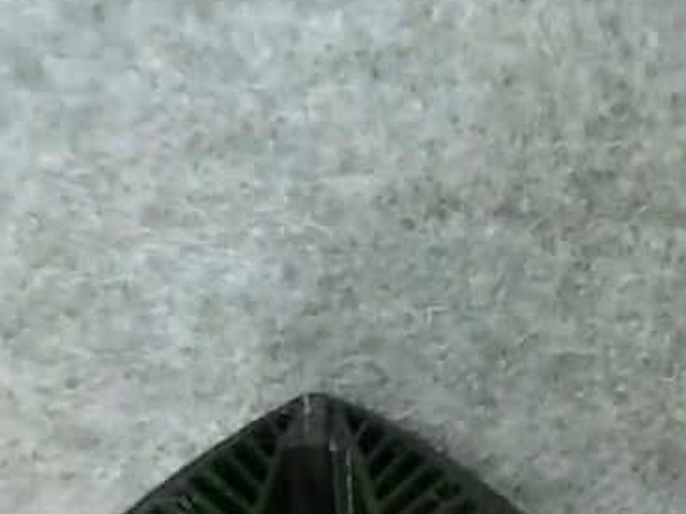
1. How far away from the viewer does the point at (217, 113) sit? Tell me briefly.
11.9 cm, roughly.
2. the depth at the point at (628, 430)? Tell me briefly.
Close to 12.1 cm.
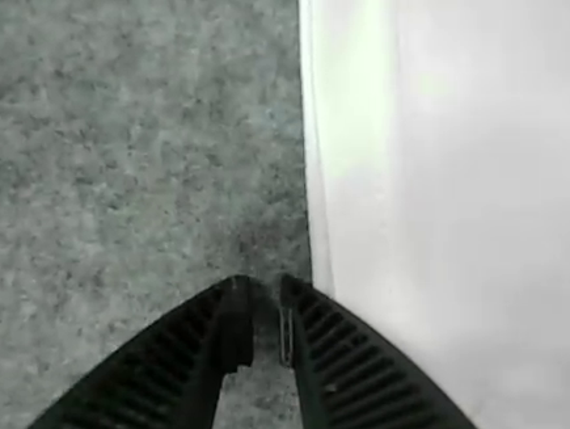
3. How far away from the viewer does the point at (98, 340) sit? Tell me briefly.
12.4 cm, roughly.
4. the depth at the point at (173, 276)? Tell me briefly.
Close to 12.1 cm.
